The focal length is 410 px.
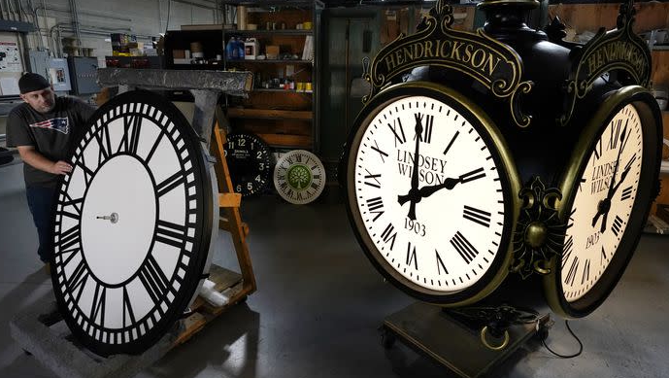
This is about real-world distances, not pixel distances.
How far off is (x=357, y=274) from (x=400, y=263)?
2.00 metres

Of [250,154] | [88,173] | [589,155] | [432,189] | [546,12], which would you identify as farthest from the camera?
[250,154]

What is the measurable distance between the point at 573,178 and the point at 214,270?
2393 mm

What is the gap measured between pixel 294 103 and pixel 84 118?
2.82 meters

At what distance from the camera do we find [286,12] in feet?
16.2

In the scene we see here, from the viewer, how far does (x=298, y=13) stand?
193 inches

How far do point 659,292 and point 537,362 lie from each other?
140cm

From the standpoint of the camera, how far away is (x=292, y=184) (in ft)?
14.9

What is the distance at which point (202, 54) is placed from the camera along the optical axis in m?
4.93

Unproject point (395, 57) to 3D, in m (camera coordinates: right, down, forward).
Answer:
(0.14, -0.31, 0.95)

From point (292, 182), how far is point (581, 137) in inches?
154

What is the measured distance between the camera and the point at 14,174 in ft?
17.6

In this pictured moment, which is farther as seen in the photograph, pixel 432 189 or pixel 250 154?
pixel 250 154

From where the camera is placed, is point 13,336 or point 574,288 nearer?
point 574,288

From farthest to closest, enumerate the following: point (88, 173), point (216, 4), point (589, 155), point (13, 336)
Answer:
1. point (216, 4)
2. point (13, 336)
3. point (88, 173)
4. point (589, 155)

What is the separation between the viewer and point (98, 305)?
1.51m

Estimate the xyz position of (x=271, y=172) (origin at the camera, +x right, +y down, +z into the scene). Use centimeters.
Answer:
(-73, -19, 467)

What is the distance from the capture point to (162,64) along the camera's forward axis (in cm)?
527

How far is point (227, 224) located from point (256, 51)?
303 cm

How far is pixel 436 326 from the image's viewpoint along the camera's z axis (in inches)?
68.3

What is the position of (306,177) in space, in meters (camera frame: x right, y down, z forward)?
(-0.31, -0.13, 4.52)

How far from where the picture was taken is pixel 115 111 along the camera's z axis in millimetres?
1534
